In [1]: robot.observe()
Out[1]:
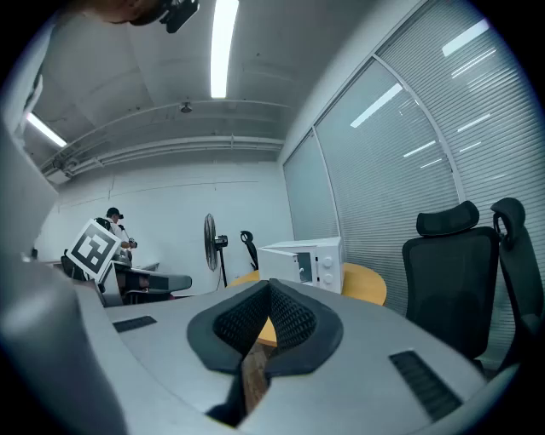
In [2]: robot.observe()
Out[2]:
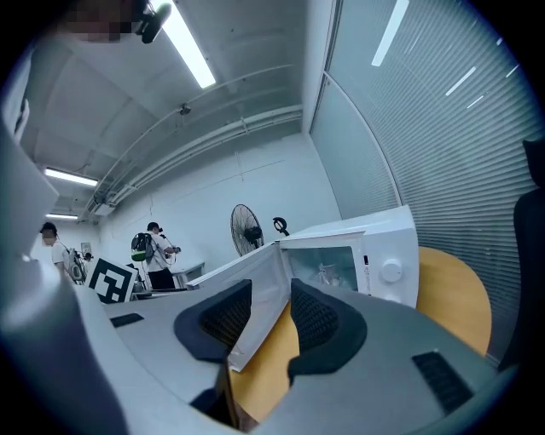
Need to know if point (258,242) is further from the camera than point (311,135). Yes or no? No
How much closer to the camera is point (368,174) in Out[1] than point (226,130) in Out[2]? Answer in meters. 0.82
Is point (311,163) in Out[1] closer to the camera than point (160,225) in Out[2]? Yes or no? Yes
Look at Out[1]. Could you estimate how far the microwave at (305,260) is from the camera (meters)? 0.70
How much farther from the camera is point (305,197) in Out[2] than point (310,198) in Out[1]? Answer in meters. 0.27
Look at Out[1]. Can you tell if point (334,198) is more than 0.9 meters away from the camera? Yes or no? Yes
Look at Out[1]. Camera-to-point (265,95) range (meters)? 1.88
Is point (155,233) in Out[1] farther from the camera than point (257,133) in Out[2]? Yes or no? No
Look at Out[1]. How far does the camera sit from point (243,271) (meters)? 2.15
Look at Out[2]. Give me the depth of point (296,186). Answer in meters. 2.06
